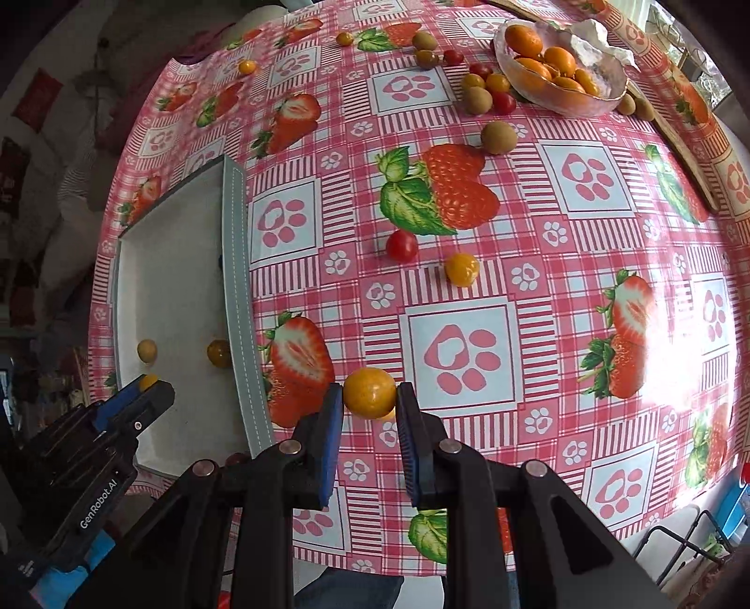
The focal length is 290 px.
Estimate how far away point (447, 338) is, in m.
0.180
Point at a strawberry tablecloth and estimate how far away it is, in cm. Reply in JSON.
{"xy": [469, 328], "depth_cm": 17.7}
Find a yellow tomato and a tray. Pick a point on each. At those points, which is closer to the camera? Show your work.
Yellow tomato: pixel (369, 392), depth ≈ 11.3 cm
Tray: pixel (235, 263), depth ≈ 20.7 cm
Compare the depths: 11.3 < 20.7
Closer to the camera: yellow tomato
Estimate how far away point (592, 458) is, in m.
0.139
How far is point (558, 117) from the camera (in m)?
0.162
